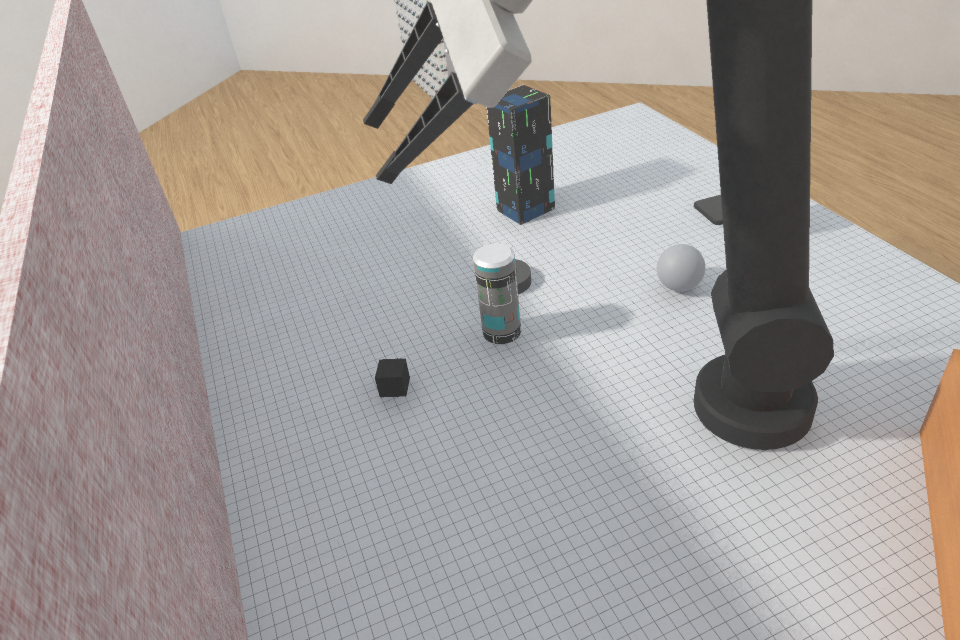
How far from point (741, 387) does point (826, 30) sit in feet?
9.93

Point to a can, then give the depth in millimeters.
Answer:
(497,293), 902 millimeters

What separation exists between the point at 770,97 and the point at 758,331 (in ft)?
0.75

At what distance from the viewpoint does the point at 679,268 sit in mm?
969

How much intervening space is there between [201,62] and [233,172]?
4.157 feet

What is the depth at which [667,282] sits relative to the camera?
3.240 feet

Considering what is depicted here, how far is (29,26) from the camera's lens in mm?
3154

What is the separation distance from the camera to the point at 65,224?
533 mm

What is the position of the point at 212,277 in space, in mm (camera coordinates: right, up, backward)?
(-440, 70, -1168)

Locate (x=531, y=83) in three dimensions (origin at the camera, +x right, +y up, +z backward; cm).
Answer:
(27.3, 125.2, -376.1)

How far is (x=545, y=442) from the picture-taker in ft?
2.69

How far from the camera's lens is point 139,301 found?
70.9 cm

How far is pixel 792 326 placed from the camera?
68.0 centimetres

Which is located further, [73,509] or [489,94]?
[489,94]

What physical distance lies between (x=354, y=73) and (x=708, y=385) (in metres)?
3.81

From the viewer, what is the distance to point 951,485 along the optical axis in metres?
0.65

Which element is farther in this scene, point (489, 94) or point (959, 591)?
point (959, 591)

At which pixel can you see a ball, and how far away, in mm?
(681, 267), 968 mm

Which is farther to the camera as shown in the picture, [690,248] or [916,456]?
[690,248]
